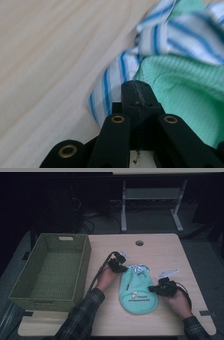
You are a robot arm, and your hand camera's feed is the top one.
In this image, the green knit @ (199,95) is behind the point at (117,136) by roughly 62 millimetres.
The actual distance between the point at (115,77) and the green knit @ (199,95) is close to 70 millimetres.
The camera is separated from the point at (115,77) by 108 millimetres.
Between the point at (125,82) and the point at (137,100), the one more in the foreground is the point at (137,100).
In the depth comparison of the point at (30,147) and the point at (115,126), the closer one is the point at (115,126).
The range from the camera to the point at (54,71) is 132 millimetres.
In the real scene, the point at (117,136) and the point at (137,100) are separated by 27 millimetres, point to point.
